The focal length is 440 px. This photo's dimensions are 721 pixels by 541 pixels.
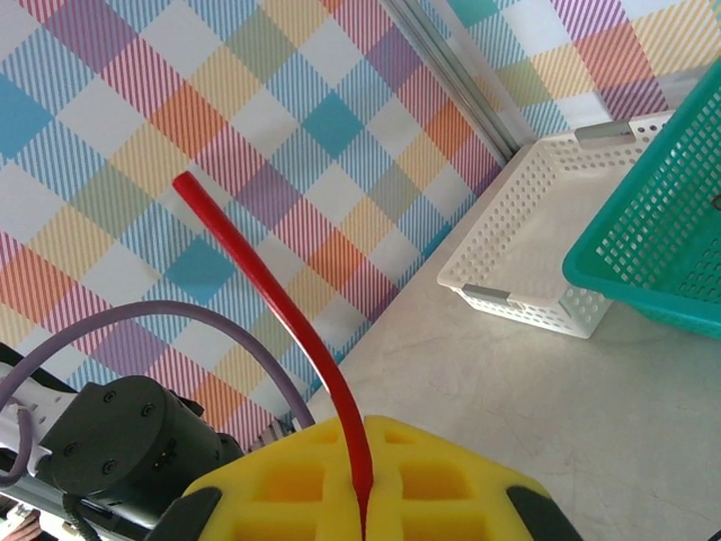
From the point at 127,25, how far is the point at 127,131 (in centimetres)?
15.3

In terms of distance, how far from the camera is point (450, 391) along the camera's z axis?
58.5 cm

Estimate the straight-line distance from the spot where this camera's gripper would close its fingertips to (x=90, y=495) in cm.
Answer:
16.1

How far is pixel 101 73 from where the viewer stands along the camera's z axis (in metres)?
0.650

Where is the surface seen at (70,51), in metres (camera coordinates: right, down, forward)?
(-0.410, -0.318, 0.631)

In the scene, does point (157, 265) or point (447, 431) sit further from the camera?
point (157, 265)

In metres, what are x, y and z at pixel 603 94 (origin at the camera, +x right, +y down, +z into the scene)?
(0.379, -0.272, 0.670)

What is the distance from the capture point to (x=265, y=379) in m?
0.832

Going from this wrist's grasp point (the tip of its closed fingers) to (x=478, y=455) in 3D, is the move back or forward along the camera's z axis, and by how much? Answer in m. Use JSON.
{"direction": "back", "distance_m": 0.020}

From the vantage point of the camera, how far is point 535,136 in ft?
2.810

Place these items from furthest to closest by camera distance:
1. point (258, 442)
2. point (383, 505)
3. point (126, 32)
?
point (258, 442) → point (126, 32) → point (383, 505)

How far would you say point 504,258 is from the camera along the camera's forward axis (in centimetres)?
66.7

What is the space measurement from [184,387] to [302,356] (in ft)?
0.714

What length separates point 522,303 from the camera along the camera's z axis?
50.5 centimetres

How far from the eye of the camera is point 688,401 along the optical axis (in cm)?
38.1

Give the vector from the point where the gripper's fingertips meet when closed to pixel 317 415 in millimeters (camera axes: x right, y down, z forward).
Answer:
(-67, 212, 672)

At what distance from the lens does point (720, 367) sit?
382 mm

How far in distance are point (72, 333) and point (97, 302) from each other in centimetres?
58.1

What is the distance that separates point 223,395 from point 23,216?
42.5cm

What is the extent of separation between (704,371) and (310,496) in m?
0.450

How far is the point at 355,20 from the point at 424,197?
346 millimetres

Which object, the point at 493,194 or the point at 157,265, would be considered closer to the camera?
the point at 157,265

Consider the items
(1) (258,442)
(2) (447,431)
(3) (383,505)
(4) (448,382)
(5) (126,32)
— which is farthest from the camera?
(1) (258,442)

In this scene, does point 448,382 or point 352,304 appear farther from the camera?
point 352,304

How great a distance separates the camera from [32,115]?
2.059ft

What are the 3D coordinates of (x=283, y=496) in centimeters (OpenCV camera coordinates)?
(-1.2, 3.7, 7.3)

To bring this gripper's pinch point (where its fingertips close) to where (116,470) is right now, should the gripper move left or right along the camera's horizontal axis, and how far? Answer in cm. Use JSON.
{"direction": "left", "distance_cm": 10.5}
